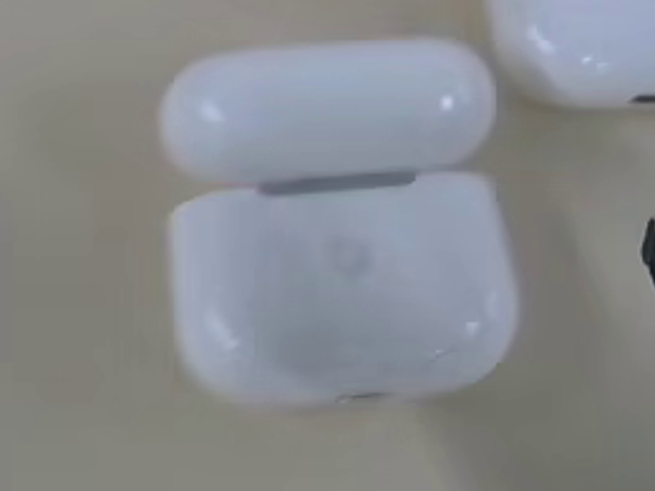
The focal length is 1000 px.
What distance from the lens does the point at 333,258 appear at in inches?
5.79

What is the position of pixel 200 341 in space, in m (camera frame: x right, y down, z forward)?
(-0.018, 0.013, 0.140)

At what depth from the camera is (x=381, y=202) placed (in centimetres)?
15.3

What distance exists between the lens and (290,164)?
5.89 inches

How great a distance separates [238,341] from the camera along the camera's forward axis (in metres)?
0.140

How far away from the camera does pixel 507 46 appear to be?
0.572ft

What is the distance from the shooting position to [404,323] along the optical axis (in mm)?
144

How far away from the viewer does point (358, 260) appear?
14.7cm

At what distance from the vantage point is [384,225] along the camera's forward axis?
0.151m

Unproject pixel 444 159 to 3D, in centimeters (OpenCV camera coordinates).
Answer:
(1.8, -1.4, 15.8)

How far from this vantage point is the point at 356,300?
0.145 meters

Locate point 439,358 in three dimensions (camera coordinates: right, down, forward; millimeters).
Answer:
(15, 16, 143)
